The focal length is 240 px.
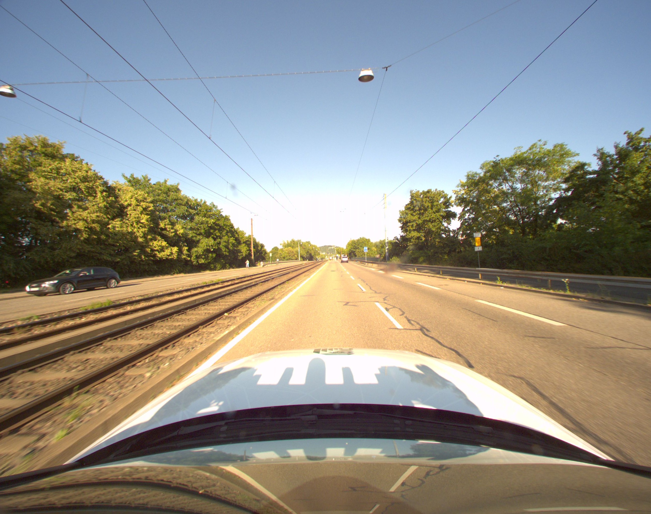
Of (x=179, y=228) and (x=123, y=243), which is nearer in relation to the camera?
(x=123, y=243)

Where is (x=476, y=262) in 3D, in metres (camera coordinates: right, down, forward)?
(11.47, 0.52, 19.12)

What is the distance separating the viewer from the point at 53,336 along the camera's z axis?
5224 millimetres

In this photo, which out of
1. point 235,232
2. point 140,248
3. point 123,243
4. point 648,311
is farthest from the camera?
point 235,232

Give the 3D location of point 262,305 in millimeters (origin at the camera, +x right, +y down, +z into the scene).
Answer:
(-2020, 1470, 7249)

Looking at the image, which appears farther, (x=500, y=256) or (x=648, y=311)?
(x=500, y=256)

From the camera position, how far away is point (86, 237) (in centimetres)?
2080

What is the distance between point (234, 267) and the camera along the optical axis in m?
48.9

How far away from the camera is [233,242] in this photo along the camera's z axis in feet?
147

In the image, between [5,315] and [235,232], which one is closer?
[5,315]

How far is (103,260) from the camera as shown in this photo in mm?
22734

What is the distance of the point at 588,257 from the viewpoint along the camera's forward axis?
11628 millimetres

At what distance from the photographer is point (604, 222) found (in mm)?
11248

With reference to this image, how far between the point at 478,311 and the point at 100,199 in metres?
31.8

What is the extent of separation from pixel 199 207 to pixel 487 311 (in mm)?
47873

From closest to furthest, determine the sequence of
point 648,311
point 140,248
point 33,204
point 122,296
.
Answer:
point 648,311
point 122,296
point 33,204
point 140,248

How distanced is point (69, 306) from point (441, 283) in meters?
16.7

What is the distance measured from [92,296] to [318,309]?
13.5m

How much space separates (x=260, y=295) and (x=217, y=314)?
11.9 ft

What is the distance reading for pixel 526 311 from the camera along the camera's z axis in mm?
6407

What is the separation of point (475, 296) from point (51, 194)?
30810 millimetres

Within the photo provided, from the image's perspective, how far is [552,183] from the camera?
21023 millimetres

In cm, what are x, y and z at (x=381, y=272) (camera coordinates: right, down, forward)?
(488, 159, 2322)
